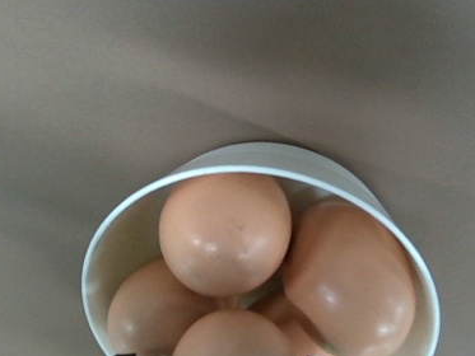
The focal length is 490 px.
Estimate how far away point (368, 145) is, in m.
0.174
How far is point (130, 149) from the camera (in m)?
0.188
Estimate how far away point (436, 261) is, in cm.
19.4
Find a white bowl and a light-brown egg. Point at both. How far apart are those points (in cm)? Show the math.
White bowl: at (126, 238), depth ≈ 17.1 cm
Light-brown egg: at (347, 270), depth ≈ 15.0 cm
Difference in the image plane ≈ 7.3 cm
Depth difference = 17.1 − 15.0 = 2.1 cm
Straight-line distance = √(difference in the image plane² + depth difference²) = √(7.3² + 2.1²) = 7.6 cm
